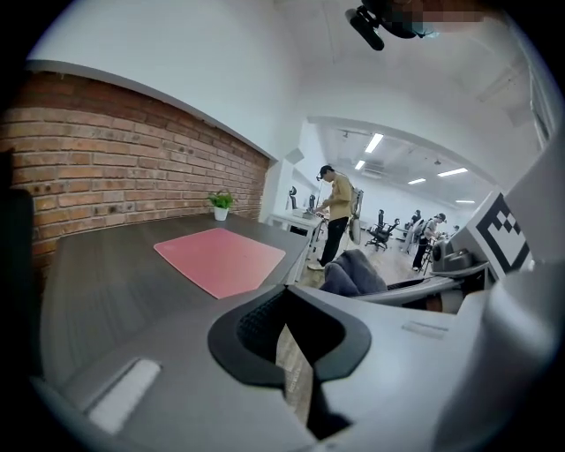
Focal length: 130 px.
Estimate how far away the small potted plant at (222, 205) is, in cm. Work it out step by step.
Actual span: about 18.5 cm
Edge pixels: (218, 191), (226, 216)
Apparent span = sqrt((226 - 218)^2 + (216 - 191)^2) = 26 px
Depth = focal length * actual span / apparent span = 130 * 18.5 / 26 = 92.5 cm
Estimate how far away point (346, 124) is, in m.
1.431
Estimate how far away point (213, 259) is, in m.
0.447
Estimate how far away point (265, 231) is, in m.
0.903
